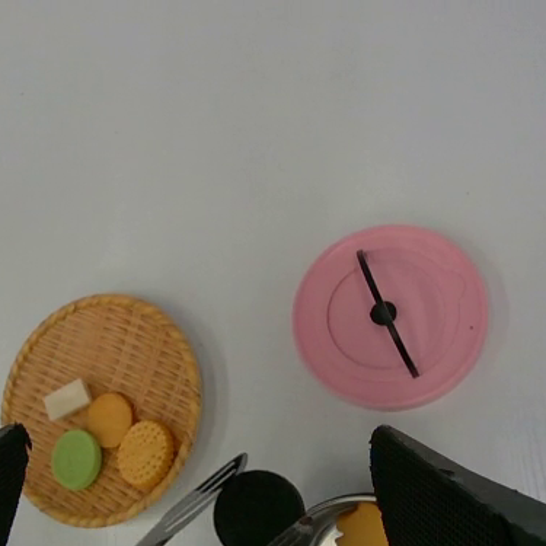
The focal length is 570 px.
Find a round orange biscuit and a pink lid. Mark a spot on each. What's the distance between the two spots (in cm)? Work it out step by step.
Round orange biscuit: pixel (144, 452), depth: about 40.3 cm
Pink lid: pixel (422, 275), depth: about 37.0 cm
Gap across the image: about 22.0 cm
Depth gap = 40.3 - 37.0 = 3.3 cm
Total distance = sqrt(gap across the image^2 + depth gap^2) = sqrt(22.0^2 + 3.3^2) = 22.2 cm
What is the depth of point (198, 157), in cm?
47.2
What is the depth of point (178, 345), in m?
0.418
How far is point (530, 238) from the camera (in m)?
0.358
